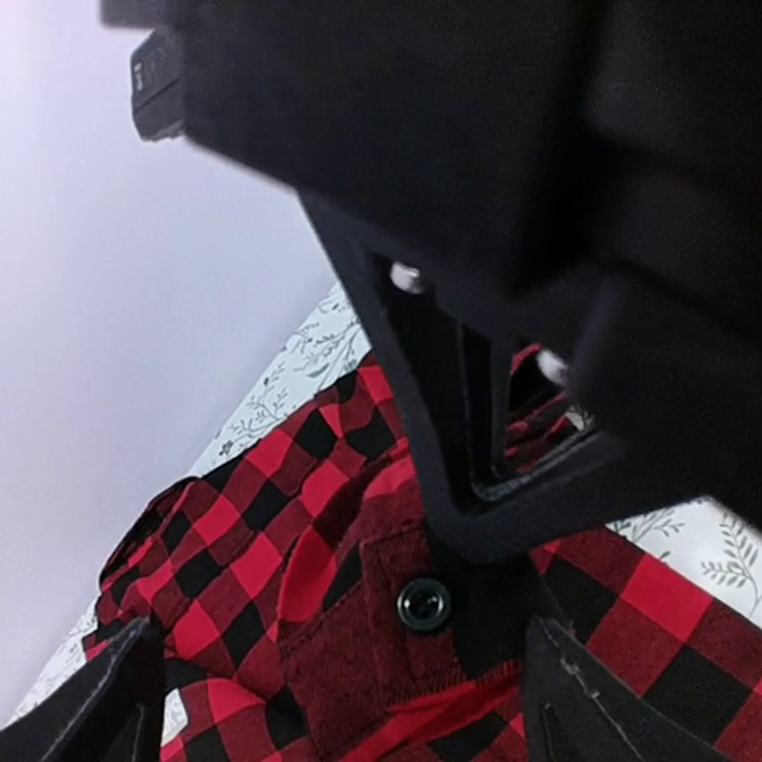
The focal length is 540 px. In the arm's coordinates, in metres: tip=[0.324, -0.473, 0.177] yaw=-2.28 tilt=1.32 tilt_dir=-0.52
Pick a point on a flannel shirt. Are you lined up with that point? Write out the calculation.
Flannel shirt: pixel (315, 578)
Where the gripper would land, going straight down: (387, 664)
Error right in the image ~ -0.035 m
Error up in the image ~ 0.037 m
Image right, in the arm's axes = (cos(yaw), sin(yaw)) = (cos(-2.28), sin(-2.28)) = (-0.651, -0.759)
Image up, in the arm's axes = (-sin(yaw), cos(yaw)) = (0.759, -0.651)
Move = error right * image right + error up * image up = -0.035 * (-0.651, -0.759) + 0.037 * (0.759, -0.651) = (0.051, 0.002) m
New position = tip + move = (0.324, -0.473) + (0.051, 0.002) = (0.375, -0.471) m
Length of the move = sqrt(0.051**2 + 0.002**2) = 0.051 m
Lined up (within 0.02 m)? 0.051 >= 0.02, so no
